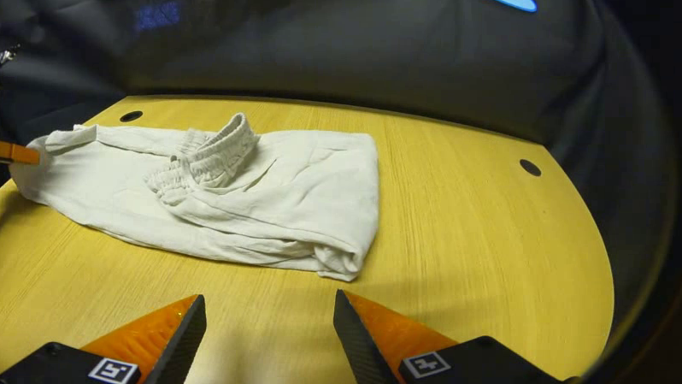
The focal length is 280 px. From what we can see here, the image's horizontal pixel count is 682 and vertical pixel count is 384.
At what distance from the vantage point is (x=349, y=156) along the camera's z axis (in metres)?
0.341

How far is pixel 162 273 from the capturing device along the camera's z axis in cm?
22.1

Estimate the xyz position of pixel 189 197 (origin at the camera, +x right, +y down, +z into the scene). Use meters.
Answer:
(-0.152, 0.008, 0.247)

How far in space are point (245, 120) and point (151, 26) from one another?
0.405 meters

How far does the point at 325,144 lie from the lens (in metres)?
0.363

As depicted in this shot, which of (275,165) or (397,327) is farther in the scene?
(275,165)

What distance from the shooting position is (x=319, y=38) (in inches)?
17.29

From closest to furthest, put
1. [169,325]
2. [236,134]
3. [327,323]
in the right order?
[169,325]
[327,323]
[236,134]

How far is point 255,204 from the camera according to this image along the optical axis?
0.816 feet

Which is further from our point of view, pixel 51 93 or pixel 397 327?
pixel 51 93

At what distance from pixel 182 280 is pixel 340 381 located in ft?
0.603

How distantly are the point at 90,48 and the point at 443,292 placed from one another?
0.873m

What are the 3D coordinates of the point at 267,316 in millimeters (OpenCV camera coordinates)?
(-58, 125, 213)

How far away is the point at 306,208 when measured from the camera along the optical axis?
25.1cm

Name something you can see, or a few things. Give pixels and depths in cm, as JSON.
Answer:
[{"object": "waist", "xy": [212, 157], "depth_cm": 27.6}, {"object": "round wooden table", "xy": [468, 256], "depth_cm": 29.5}, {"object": "trousers", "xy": [229, 201], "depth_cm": 24.6}]

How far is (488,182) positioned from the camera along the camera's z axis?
1.363 ft

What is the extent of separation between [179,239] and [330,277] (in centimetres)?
16.1

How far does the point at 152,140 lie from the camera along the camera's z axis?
34.3 centimetres
